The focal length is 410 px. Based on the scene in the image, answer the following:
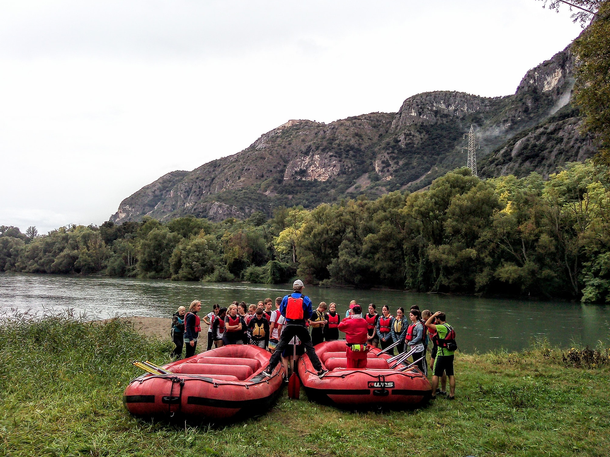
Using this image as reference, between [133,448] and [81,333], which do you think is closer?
[133,448]

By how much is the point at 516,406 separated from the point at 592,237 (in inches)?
1188

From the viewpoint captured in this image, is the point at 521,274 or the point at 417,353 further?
the point at 521,274

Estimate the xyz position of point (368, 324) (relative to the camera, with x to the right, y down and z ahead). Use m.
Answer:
(1.72, 2.59, 10.95)

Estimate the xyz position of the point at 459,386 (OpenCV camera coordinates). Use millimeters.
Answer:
(3218, 3299, 8456)

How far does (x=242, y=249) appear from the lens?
219 feet

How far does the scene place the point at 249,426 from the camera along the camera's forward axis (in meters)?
6.17

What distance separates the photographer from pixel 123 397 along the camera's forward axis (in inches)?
238

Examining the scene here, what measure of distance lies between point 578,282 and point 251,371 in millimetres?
35085

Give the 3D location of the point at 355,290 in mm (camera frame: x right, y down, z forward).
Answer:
(5861, 7145, 46753)

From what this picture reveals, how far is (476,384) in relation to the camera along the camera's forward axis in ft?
28.0

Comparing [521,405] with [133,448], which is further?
[521,405]

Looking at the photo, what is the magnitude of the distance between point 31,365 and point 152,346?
375 cm

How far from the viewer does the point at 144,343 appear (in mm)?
11915

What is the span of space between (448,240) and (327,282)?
651 inches

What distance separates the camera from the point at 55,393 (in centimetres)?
668

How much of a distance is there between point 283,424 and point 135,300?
95.0 ft

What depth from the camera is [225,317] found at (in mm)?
10172

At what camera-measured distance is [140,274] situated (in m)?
70.4

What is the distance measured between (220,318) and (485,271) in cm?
3275

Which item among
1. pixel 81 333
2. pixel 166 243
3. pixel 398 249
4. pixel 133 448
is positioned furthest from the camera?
pixel 166 243

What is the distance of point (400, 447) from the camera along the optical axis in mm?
5321

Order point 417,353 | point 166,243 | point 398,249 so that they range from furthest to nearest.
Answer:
point 166,243, point 398,249, point 417,353
